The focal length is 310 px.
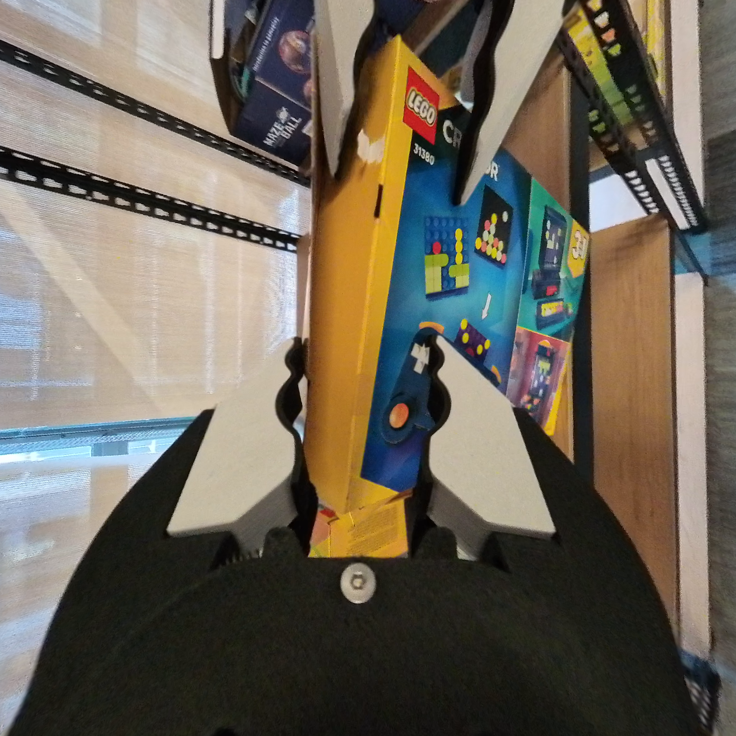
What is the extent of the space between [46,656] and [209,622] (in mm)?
25

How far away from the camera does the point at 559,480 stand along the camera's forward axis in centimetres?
7.1

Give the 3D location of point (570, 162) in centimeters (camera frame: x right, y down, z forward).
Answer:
(20.0, -20.4, 30.6)

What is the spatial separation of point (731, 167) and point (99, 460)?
1879 mm

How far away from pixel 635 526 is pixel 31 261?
1225mm

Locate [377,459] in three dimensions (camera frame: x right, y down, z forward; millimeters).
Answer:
(4, 43, 144)

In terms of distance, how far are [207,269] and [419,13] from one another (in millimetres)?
556

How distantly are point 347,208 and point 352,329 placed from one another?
5.1 cm

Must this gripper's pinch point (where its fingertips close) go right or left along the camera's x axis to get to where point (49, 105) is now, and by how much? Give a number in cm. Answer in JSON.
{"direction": "left", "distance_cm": 51.9}

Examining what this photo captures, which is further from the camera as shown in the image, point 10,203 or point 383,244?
point 10,203

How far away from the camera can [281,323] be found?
0.754m

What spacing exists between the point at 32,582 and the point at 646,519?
43.98 inches

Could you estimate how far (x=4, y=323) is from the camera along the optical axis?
47.6cm

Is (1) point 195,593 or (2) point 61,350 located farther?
(2) point 61,350

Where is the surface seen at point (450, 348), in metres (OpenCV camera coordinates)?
(0.032, -0.008, 0.121)

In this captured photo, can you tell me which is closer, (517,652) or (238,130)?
(517,652)

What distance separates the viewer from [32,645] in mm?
488

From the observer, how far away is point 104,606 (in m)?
0.051

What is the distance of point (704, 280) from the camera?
3.340 ft

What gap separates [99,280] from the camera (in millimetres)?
546

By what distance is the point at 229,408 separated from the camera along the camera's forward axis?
0.093m

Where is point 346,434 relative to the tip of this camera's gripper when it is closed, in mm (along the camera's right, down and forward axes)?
(-9, 43, -18)

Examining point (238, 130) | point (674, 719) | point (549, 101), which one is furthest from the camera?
point (238, 130)

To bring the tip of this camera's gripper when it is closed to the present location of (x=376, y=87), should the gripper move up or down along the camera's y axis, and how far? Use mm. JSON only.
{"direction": "up", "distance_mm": 95}

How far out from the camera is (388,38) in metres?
0.474

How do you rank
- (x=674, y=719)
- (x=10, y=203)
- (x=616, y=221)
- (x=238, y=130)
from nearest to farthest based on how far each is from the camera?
(x=674, y=719)
(x=10, y=203)
(x=238, y=130)
(x=616, y=221)

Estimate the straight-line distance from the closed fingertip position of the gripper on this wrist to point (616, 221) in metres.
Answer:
0.882
